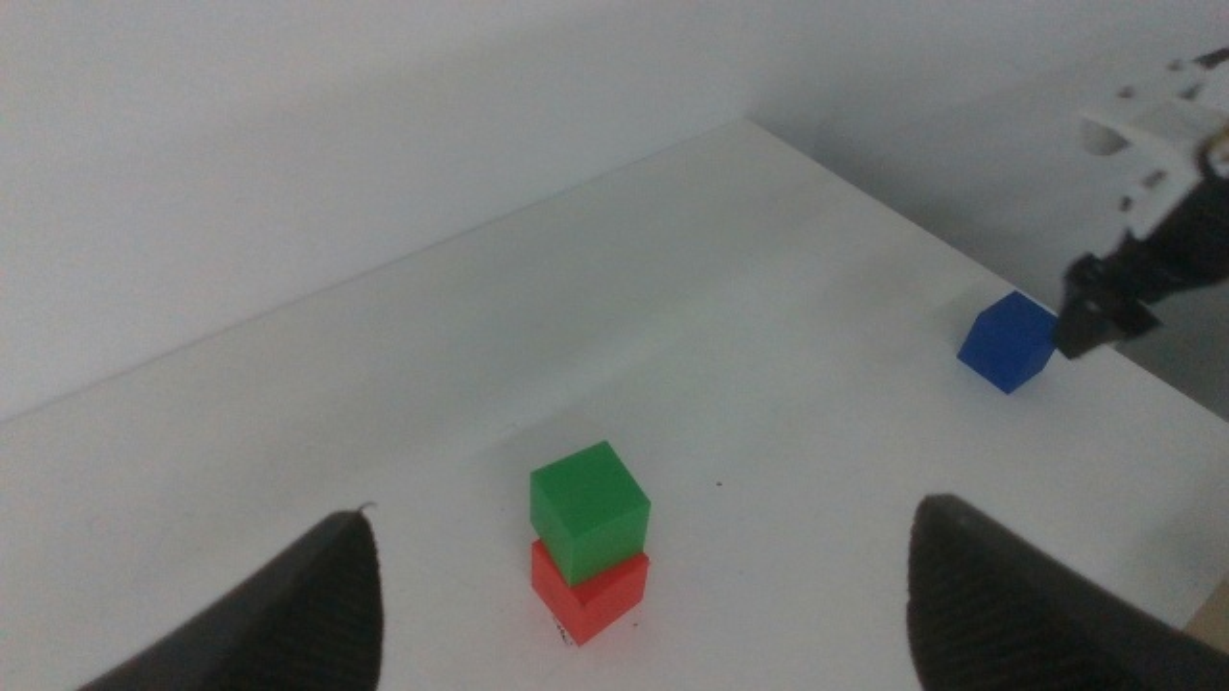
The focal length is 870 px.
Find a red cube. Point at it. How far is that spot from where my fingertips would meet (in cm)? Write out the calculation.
Where the fingertips would meet: pixel (651, 558), depth ~ 11.9 cm
Red cube: pixel (586, 605), depth ~ 49.4 cm
Forward = object depth - fingertip depth = 49.4 - 11.9 = 37.5 cm
Right of the fingertips ~ -2.5 cm
Down from the fingertips ~ 11.7 cm
Total distance = sqrt(forward**2 + right**2 + down**2) = sqrt(37.5**2 + (-2.5)**2 + 11.7**2) = 39.4 cm
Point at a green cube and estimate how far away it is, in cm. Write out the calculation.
Position in the image: (586, 496)
Opposite edges: (563, 458), (616, 563)
Span in pixels = sqrt((616 - 563)**2 + (563 - 458)**2) = 118 px
True span ~ 6.7 cm
Distance from the camera = focal length * true span / span in pixels = 870 * 6.7 / 118 = 49.4 cm
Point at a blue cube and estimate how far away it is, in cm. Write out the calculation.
Position in the image: (1009, 346)
Opposite edges: (984, 377), (1038, 305)
Span in pixels = sqrt((1038 - 984)**2 + (377 - 305)**2) = 90 px
True span ~ 6.8 cm
Distance from the camera = focal length * true span / span in pixels = 870 * 6.8 / 90 = 65.7 cm
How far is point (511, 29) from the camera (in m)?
0.699
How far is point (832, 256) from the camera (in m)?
0.784
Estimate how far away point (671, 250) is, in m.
0.781
